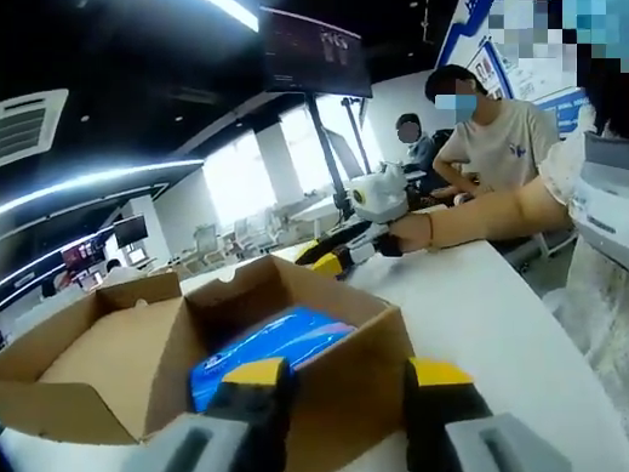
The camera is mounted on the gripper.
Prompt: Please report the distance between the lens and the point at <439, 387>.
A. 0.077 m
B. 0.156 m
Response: A

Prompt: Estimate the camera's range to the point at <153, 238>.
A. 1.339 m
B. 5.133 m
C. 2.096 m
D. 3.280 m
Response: B

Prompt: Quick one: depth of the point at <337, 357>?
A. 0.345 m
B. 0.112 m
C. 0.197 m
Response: B

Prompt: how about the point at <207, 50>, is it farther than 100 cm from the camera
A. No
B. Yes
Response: B

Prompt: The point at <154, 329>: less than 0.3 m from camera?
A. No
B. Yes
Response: B

